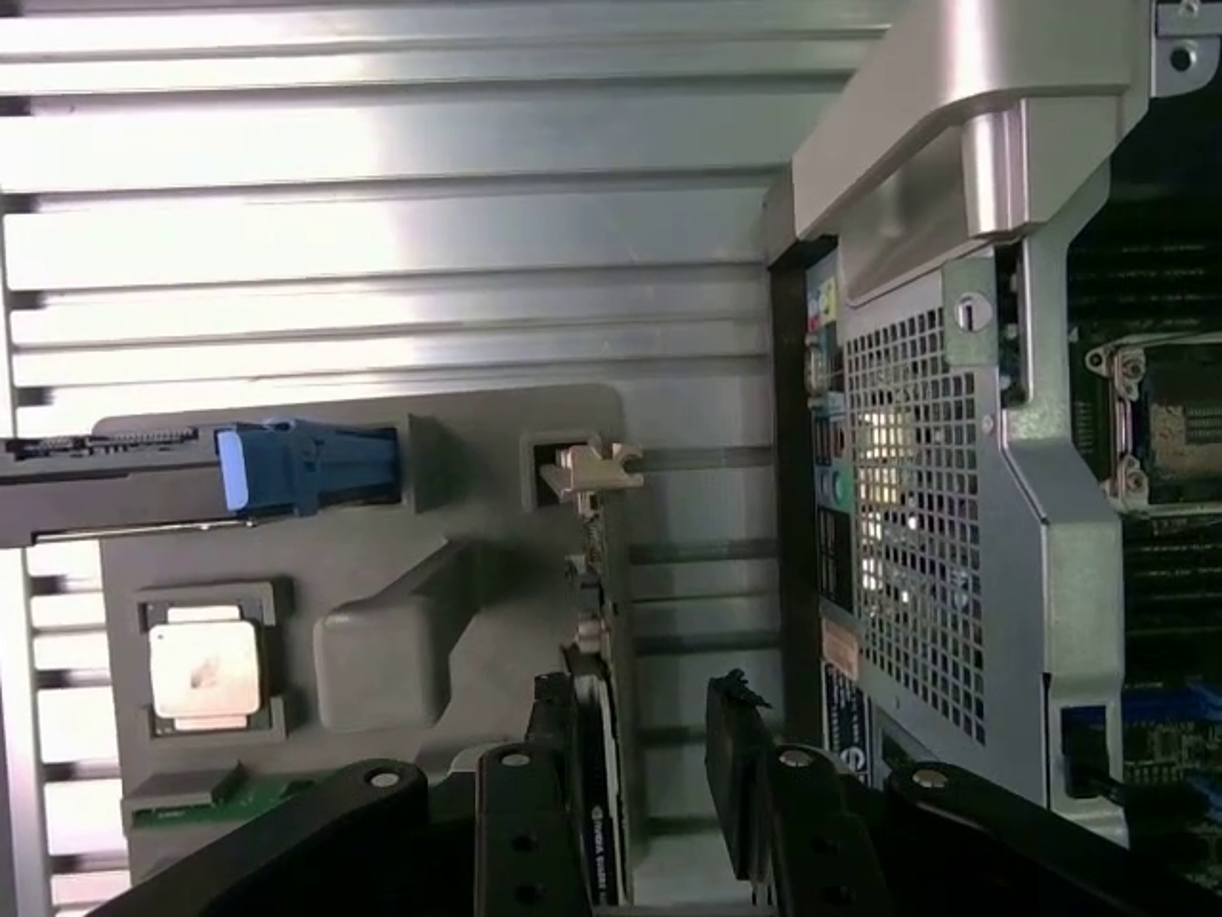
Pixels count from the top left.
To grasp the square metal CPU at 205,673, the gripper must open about 41 mm.
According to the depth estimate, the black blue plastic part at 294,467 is 172 mm from the camera.
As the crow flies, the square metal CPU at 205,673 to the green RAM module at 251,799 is 53 mm.
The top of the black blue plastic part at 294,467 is 167 mm above the table.
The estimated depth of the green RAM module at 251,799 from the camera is 292 mm.
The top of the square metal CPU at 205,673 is 26 mm above the table.
